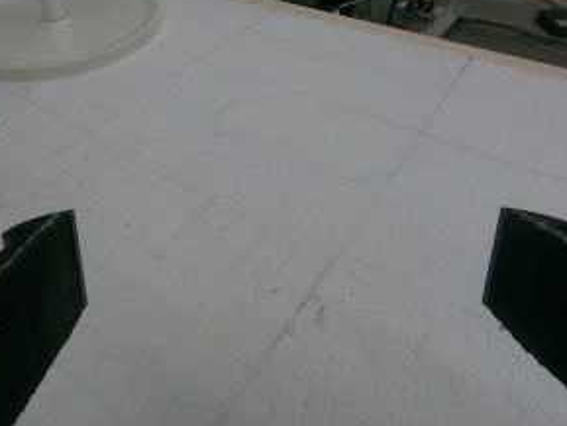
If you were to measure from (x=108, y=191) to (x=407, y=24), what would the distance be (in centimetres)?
194.2

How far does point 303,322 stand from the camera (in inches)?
7.92

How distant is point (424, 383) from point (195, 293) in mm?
109

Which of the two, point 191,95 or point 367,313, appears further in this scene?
point 191,95

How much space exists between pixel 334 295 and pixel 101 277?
0.118 metres

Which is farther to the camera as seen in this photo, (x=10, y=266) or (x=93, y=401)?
(x=93, y=401)

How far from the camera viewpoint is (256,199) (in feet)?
0.838

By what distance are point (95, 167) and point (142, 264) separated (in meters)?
0.090

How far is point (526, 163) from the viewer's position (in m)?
0.289

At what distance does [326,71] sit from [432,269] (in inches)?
8.05

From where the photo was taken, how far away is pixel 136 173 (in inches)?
10.48

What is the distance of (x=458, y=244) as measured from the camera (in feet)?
0.786

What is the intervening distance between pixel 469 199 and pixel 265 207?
0.395 feet

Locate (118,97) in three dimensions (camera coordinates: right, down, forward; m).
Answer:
(-0.131, -0.092, 0.327)

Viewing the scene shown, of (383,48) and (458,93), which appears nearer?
(458,93)

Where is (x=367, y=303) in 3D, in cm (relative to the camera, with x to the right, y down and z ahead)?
(4.0, 4.3, 21.1)

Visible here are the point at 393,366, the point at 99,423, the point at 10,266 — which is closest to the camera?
the point at 10,266

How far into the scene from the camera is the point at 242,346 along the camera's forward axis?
7.52 inches

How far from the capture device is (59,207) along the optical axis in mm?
243

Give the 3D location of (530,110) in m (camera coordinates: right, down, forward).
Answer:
(0.180, -0.075, 0.332)

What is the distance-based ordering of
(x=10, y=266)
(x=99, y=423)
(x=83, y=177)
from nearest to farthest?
(x=10, y=266) → (x=99, y=423) → (x=83, y=177)

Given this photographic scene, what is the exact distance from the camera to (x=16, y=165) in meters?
0.266

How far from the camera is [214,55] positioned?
378 millimetres
